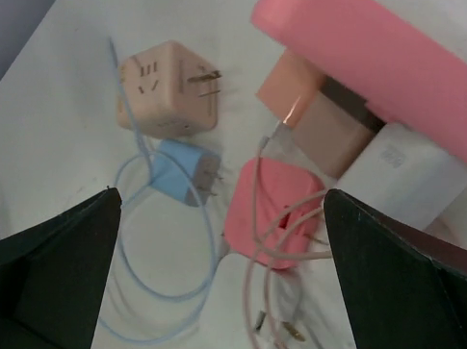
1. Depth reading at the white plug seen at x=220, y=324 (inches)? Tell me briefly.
Approximately 9.7 inches.
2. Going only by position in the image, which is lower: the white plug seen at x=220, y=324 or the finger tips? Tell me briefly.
The white plug seen at x=220, y=324 is lower in the image.
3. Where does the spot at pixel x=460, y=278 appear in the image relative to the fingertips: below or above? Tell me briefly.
In the image, the spot at pixel x=460, y=278 is below the fingertips.
